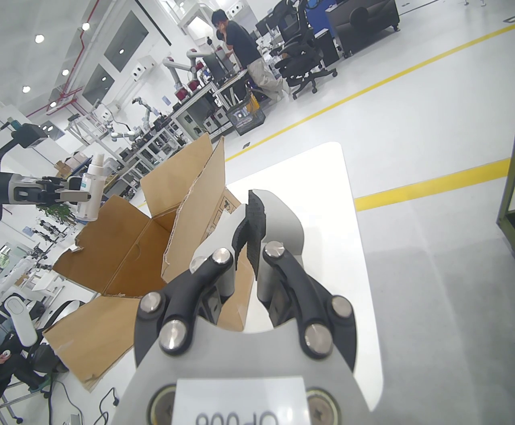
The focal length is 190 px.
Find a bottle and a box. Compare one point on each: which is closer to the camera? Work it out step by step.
Bottle: pixel (93, 180), depth ~ 37.6 cm
Box: pixel (127, 254), depth ~ 49.4 cm
Comparison: 37.6 < 49.4
Answer: bottle
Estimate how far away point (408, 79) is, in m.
1.604
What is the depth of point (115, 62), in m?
4.939
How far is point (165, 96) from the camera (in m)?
5.141
